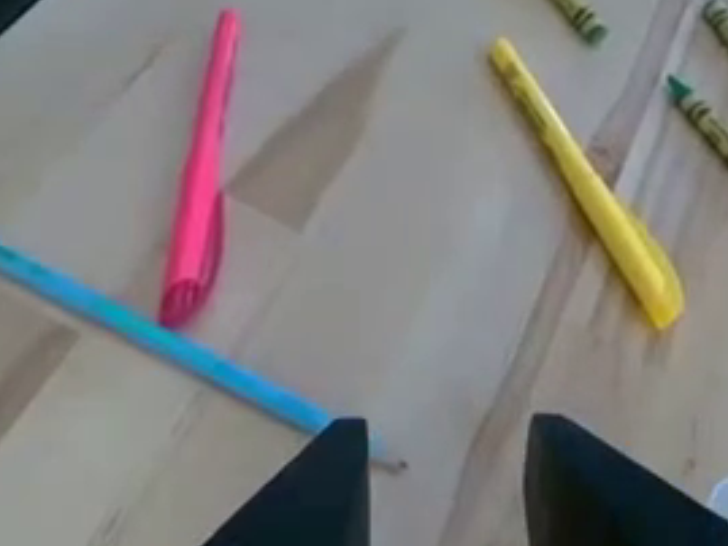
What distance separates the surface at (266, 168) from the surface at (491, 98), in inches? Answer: A straight line from the surface at (266, 168) to the surface at (491, 98) would be 4.0 in long.
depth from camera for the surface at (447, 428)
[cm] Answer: Along the camera's viewing axis, the surface at (447, 428) is 27.6 cm out.
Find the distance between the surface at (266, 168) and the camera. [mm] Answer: The z-distance from the camera to the surface at (266, 168) is 316 mm.
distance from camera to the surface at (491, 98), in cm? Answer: In this image, the depth of the surface at (491, 98) is roughly 35.9 cm.
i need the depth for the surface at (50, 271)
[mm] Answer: From the lens, the surface at (50, 271) is about 276 mm away.
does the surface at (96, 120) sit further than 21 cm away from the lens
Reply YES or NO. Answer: YES
